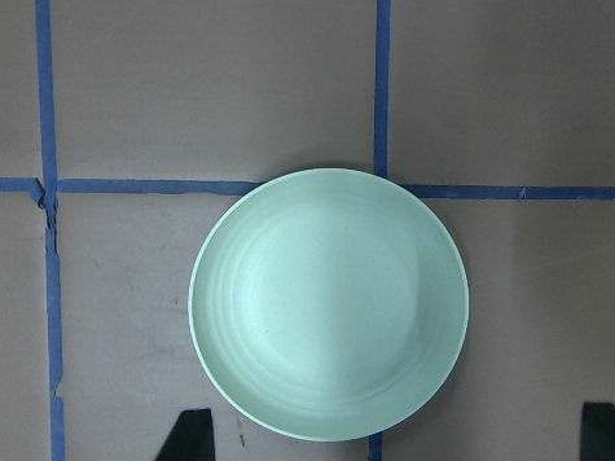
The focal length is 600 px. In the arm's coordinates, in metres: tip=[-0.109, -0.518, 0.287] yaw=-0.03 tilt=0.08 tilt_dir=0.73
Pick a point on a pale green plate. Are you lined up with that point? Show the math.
Pale green plate: pixel (330, 297)
Where the gripper would land: (343, 264)
Gap right in the picture ≈ -0.010 m
Gap up in the picture ≈ -0.024 m
Picture right, in the arm's axes = (cos(yaw), sin(yaw)) = (cos(-0.03), sin(-0.03)) = (1.000, -0.030)
Picture up, in the arm's axes = (-sin(yaw), cos(yaw)) = (0.030, 1.000)
Move = gap right × picture right + gap up × picture up = -0.010 × (1.000, -0.030) + (-0.024) × (0.030, 1.000) = (-0.011, -0.024) m
New position = tip + move = (-0.109, -0.518) + (-0.011, -0.024) = (-0.120, -0.542) m
Length of the move = √((-0.011)² + (-0.024)²) = 0.026 m
Lined up (within 0.02 m)? 0.026 ≥ 0.02, so no
